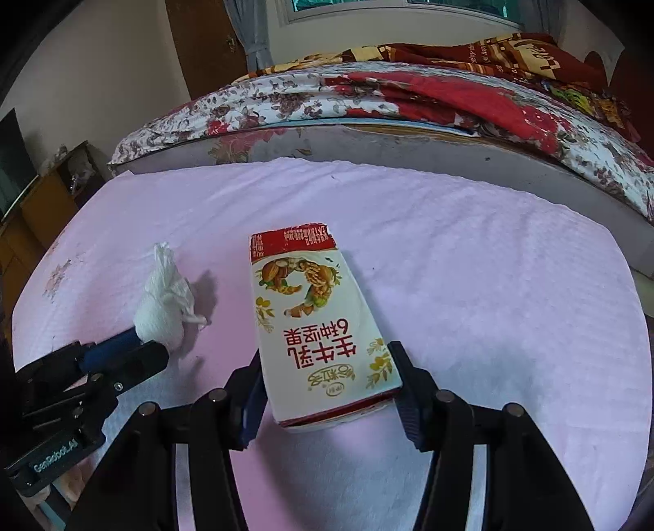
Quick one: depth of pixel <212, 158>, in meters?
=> 0.401 m
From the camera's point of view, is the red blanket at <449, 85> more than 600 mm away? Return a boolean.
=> False
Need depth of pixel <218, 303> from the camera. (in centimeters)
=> 16.9 cm
